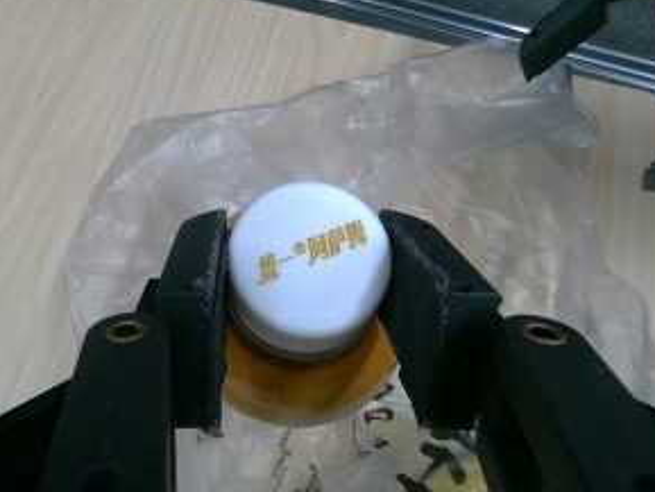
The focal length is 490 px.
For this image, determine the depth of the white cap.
It's roughly 9.2 cm from the lens.
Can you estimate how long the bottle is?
I'd put the bottle at 5.0 cm.
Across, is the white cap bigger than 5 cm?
no
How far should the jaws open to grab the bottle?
I'd put it at 2.7 cm.
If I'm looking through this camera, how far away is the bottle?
Estimated at 9.6 cm.
